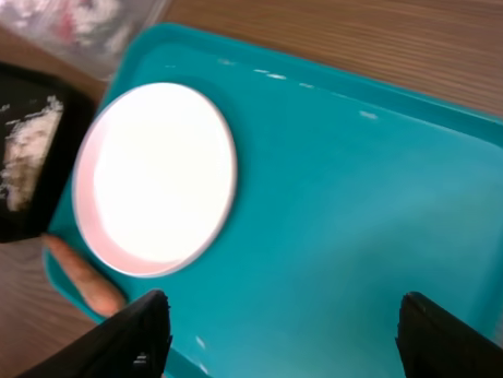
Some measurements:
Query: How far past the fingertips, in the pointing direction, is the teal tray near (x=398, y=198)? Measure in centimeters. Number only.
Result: 17.6
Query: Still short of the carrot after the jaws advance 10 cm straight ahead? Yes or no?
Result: yes
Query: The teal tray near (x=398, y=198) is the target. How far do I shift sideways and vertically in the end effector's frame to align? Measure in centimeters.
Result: right by 9.0, then down by 5.8
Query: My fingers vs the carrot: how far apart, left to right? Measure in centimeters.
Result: left by 17.0
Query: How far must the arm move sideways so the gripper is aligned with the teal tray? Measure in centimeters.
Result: right by 9.0
